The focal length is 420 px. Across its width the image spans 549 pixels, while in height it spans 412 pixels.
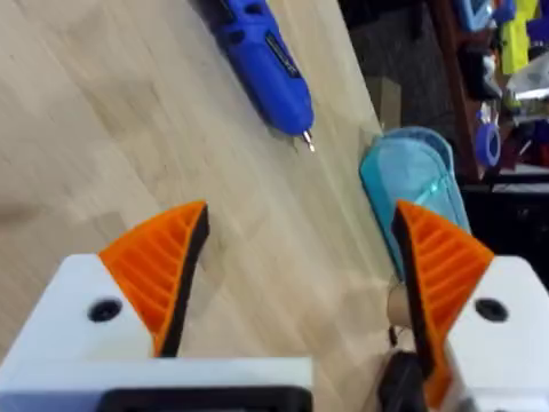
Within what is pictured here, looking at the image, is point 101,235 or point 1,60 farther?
point 101,235

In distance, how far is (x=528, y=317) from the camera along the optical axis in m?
0.112

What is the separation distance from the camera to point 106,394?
0.304 feet

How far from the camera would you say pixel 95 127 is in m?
0.143

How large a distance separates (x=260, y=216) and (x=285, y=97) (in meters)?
0.071

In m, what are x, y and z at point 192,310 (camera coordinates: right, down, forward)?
(-0.045, 0.058, 0.234)

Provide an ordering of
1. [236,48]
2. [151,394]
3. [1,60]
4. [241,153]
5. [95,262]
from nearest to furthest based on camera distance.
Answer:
[151,394] → [1,60] → [95,262] → [236,48] → [241,153]

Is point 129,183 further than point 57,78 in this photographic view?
Yes

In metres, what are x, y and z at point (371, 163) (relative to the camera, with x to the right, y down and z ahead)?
(0.064, -0.028, 0.275)

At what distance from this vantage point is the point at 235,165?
0.195 m

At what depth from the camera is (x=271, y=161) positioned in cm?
21.0

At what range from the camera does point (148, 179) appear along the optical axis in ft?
0.553

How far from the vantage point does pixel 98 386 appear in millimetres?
94

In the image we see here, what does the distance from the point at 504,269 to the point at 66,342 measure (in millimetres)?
128

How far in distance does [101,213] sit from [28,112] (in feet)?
0.157

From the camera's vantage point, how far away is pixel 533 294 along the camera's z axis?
12.0 cm

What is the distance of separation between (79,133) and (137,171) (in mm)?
28
